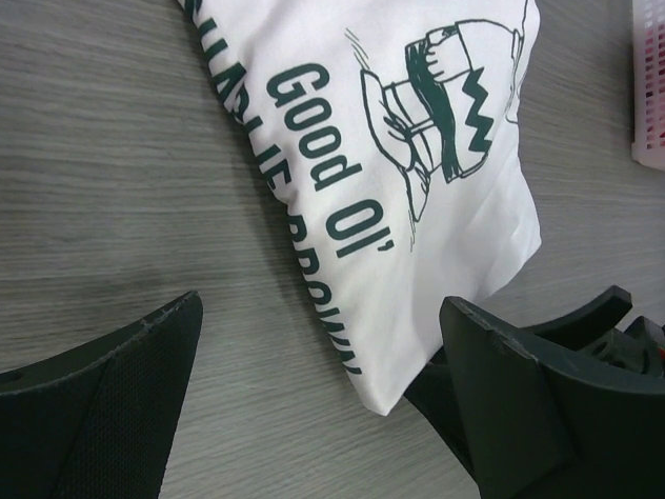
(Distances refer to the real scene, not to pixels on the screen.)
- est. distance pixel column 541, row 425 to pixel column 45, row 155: 18.4 cm
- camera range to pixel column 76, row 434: 7.3 cm
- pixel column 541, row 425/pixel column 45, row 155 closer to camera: pixel column 541, row 425
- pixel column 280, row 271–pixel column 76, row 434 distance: 14.6 cm
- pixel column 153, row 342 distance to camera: 10.6 cm
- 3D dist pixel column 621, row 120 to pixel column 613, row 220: 12.5 cm
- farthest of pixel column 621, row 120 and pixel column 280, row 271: pixel column 621, row 120
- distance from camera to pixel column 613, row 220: 47.5 cm
